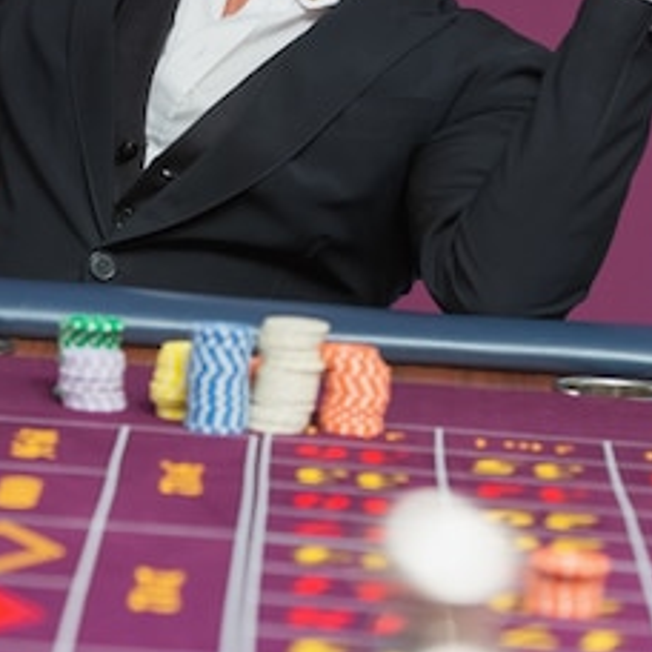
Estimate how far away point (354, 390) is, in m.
1.791
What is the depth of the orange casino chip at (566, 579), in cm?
140.6
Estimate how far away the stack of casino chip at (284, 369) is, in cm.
176.7
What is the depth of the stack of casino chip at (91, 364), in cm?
177.8
